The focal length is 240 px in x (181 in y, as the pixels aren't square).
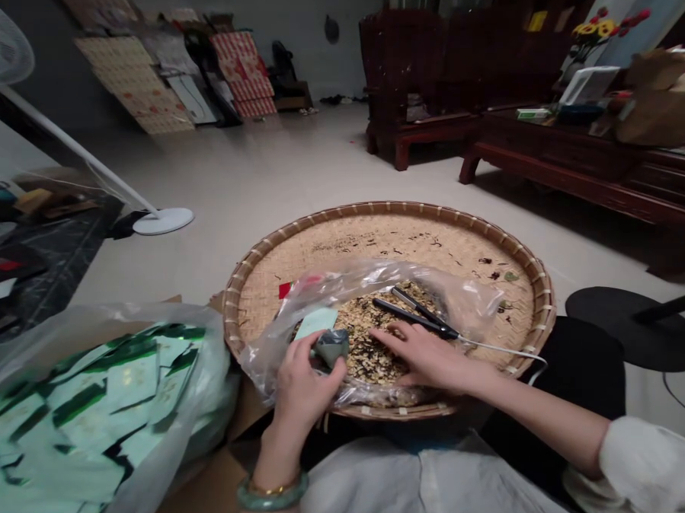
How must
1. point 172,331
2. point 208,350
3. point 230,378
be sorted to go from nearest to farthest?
1. point 208,350
2. point 230,378
3. point 172,331

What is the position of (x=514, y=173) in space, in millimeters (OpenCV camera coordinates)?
(1131, -723, 1449)

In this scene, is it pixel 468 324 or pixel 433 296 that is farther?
pixel 433 296

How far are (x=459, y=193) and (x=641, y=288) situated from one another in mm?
1236

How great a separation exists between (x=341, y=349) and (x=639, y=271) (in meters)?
1.525

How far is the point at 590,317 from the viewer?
81.2cm

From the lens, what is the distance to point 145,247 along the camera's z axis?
5.317 feet

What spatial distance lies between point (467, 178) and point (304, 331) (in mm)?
1805

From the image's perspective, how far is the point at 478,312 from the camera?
32.5 cm

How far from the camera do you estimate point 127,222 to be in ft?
5.959

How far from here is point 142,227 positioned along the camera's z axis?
1727 millimetres

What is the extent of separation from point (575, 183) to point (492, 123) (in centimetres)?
66.5

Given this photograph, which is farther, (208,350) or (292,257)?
(292,257)

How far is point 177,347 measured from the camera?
17.54 inches

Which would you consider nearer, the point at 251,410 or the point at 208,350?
the point at 208,350

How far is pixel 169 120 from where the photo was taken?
3.801 m

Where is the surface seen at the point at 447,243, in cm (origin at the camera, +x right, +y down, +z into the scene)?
(29.0, -4.5, 62.3)

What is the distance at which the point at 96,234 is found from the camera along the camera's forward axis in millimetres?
1707

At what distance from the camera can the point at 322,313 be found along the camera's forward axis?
0.461 meters

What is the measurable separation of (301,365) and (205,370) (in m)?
0.133

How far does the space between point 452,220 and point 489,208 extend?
3.876ft

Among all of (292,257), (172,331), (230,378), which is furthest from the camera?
(292,257)

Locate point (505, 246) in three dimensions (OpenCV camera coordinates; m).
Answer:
(0.400, -0.034, 0.539)
